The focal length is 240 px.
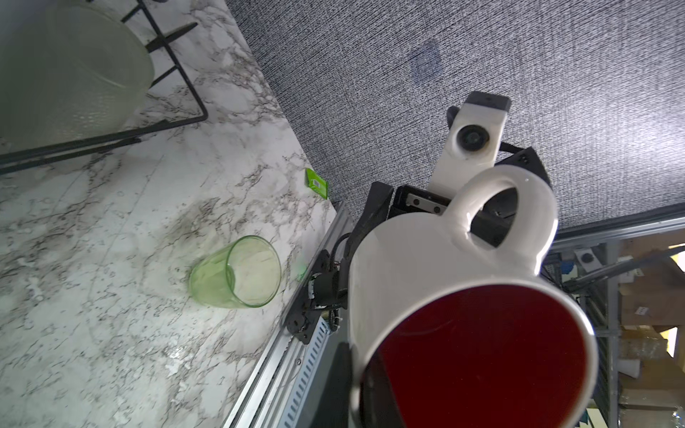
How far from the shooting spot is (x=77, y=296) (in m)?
0.220

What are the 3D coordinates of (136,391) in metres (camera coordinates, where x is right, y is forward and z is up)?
(-0.213, 0.238, -0.161)

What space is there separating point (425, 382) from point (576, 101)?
2.135 feet

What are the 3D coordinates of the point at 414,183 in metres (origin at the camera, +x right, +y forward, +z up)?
(0.180, 0.667, 0.090)

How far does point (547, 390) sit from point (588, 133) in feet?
2.160

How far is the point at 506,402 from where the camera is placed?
0.102 m

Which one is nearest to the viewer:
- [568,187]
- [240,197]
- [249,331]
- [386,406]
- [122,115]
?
[386,406]

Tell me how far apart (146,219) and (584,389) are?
0.380 m

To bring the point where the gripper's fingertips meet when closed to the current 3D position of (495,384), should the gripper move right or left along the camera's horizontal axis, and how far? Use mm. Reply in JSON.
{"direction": "right", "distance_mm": 65}

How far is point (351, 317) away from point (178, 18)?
1.707ft

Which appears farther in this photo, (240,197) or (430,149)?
(430,149)

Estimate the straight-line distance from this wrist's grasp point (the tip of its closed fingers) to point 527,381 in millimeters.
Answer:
74

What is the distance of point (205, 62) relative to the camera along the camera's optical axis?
16.11 inches

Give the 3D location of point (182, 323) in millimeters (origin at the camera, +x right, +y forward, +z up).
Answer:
(-202, 288, -118)

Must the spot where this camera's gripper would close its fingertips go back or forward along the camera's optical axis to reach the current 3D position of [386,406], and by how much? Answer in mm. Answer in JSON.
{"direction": "back", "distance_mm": 35}

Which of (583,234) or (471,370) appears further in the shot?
(583,234)

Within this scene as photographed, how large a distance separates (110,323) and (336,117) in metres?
0.554

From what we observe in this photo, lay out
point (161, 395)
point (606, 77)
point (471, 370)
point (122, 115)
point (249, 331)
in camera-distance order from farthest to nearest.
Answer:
point (606, 77) → point (249, 331) → point (161, 395) → point (122, 115) → point (471, 370)

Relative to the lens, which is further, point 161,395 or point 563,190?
point 563,190

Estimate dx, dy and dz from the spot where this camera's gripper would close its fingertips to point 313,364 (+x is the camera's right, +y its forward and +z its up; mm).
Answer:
(-70, 367, -214)

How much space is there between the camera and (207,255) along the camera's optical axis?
33.4cm

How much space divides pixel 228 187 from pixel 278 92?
1.125 ft

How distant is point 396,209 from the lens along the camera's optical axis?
0.230 metres

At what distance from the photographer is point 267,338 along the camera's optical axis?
388 millimetres

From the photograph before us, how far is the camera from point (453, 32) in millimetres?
489

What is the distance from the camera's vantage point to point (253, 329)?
1.207ft

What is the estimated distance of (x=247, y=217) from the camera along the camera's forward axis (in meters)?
0.410
